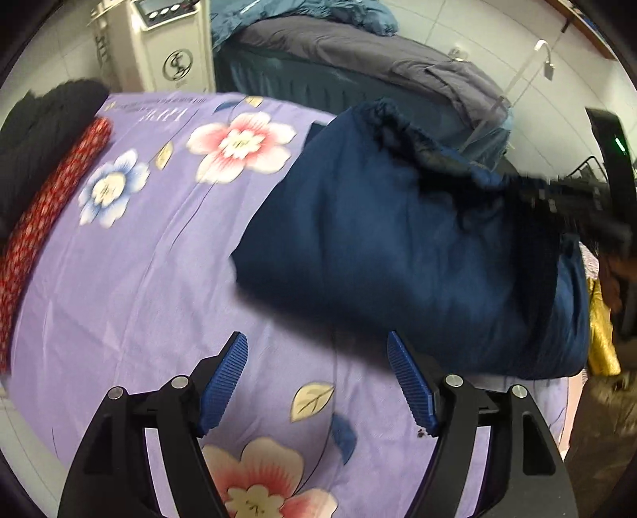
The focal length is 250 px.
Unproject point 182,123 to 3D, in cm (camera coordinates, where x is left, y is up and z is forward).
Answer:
(22.8, 24.4, 31.5)

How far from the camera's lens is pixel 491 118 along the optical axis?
20.36 inches

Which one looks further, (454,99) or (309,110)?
(454,99)

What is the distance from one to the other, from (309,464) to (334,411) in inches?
2.49

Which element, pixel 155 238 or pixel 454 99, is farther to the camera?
pixel 454 99

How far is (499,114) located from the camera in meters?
0.506

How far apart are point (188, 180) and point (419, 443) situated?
0.426m

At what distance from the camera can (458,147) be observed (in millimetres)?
667

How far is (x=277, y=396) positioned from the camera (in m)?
0.203

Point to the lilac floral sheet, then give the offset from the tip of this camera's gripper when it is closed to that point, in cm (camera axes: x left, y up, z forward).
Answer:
[131,259], offset (21.4, 4.4, 9.3)

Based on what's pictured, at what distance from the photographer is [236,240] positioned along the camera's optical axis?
0.843 ft

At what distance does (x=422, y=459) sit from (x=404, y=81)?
0.911 m

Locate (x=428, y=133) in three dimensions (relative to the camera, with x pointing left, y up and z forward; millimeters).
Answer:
(-390, 465, 693)

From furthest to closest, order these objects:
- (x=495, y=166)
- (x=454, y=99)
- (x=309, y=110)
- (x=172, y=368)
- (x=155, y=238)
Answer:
(x=495, y=166) → (x=454, y=99) → (x=309, y=110) → (x=155, y=238) → (x=172, y=368)

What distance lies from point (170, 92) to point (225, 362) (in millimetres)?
574

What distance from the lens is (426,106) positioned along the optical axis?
23.93 inches

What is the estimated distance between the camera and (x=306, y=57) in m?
0.706

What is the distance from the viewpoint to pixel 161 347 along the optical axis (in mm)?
199
